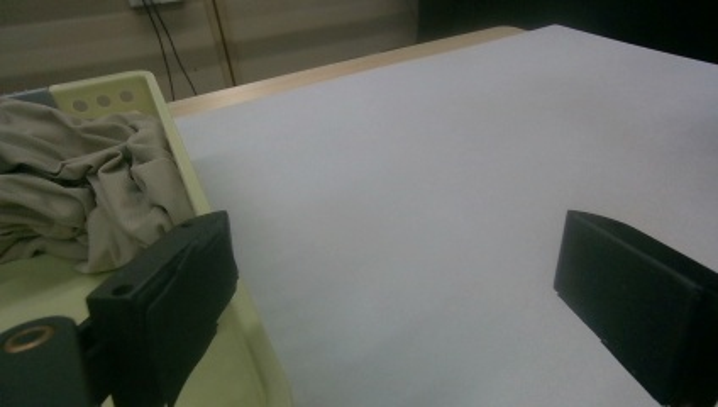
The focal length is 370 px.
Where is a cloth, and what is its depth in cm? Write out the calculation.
Position in the image: (83, 185)
Edges: (97, 119), (97, 272)
Size in pixels = 272 - 119 = 153 px
Physical size ≈ 9.3 cm
Depth = focal length · physical size / size in pixels = 370 · 9.3 / 153 = 22.5 cm
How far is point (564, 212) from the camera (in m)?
0.266
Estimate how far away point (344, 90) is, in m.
0.434
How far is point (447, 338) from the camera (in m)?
0.193
